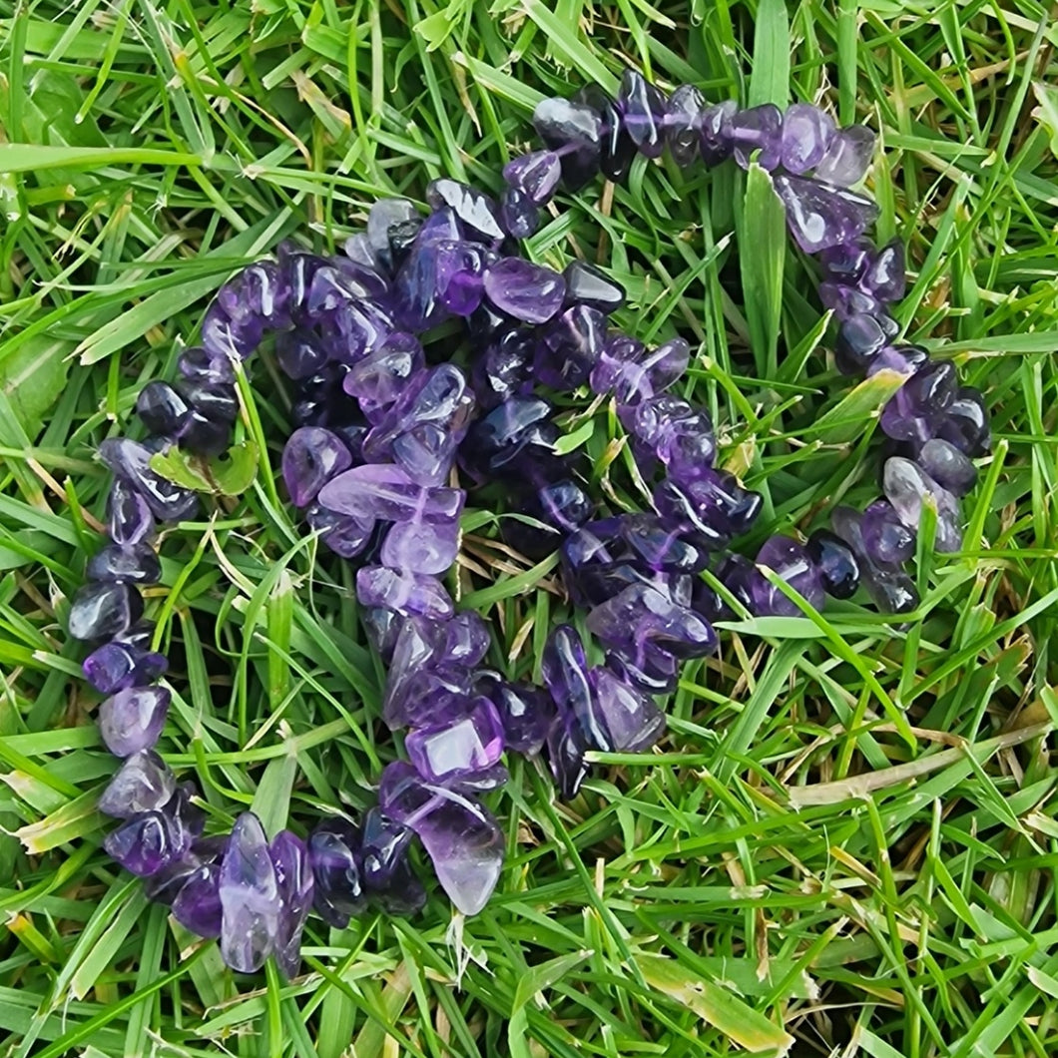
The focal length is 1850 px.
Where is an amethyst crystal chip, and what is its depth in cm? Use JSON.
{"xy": [249, 898], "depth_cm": 18.4}
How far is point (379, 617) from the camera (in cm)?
19.1
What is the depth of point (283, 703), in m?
0.192
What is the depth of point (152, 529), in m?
0.193
